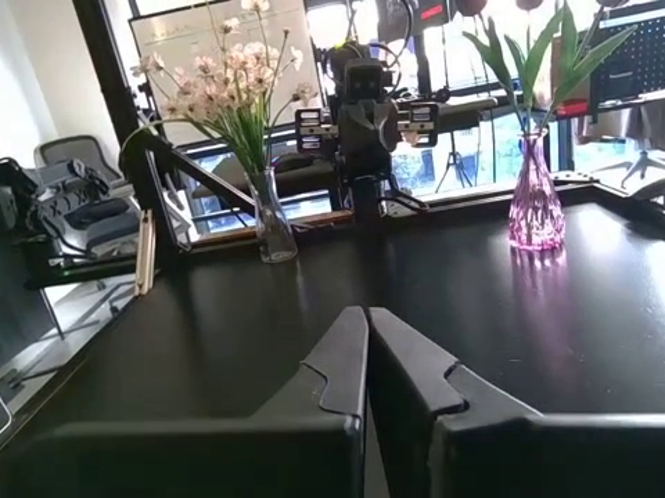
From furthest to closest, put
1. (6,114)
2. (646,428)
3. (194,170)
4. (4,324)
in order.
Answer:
(6,114)
(4,324)
(194,170)
(646,428)

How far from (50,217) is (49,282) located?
11.9 cm

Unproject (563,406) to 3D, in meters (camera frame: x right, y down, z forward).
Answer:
(0.165, 0.112, 0.319)

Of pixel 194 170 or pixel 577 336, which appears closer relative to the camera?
pixel 577 336

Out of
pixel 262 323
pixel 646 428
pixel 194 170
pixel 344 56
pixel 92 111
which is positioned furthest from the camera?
pixel 92 111

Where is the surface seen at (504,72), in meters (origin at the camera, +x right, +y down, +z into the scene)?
(0.202, -0.207, 0.526)

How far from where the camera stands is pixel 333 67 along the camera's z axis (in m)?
0.63

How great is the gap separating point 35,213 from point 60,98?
10.492ft

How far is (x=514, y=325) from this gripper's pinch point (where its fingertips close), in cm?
35.9

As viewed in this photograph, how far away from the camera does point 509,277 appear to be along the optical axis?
521 mm

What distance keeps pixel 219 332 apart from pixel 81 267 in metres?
0.47

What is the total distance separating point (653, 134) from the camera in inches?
115.79

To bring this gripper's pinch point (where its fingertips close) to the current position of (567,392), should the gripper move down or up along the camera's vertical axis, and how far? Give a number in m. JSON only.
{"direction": "down", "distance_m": 0.088}

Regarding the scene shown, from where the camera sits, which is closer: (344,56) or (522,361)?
(522,361)

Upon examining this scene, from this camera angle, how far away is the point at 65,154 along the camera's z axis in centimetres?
331.4

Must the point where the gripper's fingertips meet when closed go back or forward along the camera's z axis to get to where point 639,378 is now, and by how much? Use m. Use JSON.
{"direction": "forward", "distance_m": 0.221}

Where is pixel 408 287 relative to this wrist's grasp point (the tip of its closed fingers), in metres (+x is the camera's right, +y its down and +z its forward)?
(0.081, 0.027, 0.433)

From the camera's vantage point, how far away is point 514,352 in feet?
1.27

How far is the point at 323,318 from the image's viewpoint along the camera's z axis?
0.50 metres

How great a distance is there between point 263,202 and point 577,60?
44.5 cm

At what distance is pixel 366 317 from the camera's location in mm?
98

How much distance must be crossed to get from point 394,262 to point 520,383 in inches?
11.77

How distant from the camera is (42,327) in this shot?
2.72m

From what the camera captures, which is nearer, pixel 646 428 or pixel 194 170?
pixel 646 428

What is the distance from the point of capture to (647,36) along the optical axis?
6.849 ft

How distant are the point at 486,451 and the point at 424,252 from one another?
0.61 meters

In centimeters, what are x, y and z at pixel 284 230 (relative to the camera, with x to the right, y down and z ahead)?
(-7.6, -3.0, 71.9)
